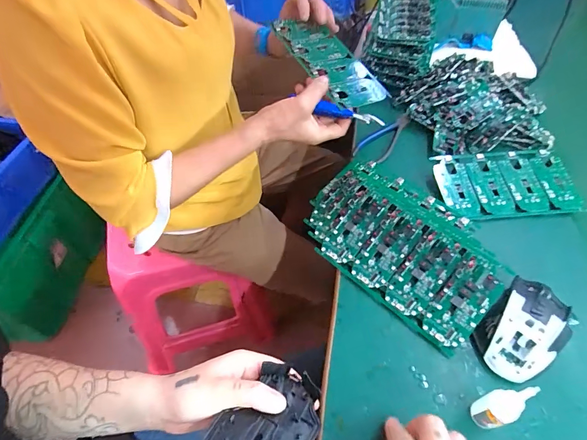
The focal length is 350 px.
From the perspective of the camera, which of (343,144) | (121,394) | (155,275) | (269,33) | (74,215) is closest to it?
(121,394)

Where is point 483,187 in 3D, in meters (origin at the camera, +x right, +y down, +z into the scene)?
(0.264, -0.045, 0.487)

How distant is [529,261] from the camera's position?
1.447ft

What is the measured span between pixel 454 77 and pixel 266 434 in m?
0.597

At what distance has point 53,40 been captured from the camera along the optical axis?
1.067 ft

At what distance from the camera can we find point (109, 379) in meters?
0.324

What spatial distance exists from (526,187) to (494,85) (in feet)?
0.705

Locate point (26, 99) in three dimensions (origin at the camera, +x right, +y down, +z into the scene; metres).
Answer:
(-0.277, -0.125, 0.362)

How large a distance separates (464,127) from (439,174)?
0.103 metres

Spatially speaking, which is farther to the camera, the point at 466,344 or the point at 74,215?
the point at 74,215

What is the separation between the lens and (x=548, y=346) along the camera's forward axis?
33.3 centimetres

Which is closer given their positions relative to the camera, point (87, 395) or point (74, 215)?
point (87, 395)

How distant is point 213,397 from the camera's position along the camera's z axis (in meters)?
0.292

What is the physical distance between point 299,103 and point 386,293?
25.9 centimetres

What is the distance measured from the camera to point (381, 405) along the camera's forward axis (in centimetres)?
33.4

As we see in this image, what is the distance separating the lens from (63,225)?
3.638ft

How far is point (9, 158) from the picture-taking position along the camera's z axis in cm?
92.4

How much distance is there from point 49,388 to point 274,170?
2.182 feet

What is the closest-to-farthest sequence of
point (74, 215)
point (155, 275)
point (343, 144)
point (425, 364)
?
1. point (425, 364)
2. point (155, 275)
3. point (343, 144)
4. point (74, 215)

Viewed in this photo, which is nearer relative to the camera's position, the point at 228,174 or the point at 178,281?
the point at 228,174

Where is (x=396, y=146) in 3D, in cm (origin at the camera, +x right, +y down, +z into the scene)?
(16.7, -11.8, 56.4)

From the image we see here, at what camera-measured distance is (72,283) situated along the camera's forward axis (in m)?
1.164

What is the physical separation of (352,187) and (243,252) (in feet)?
1.050
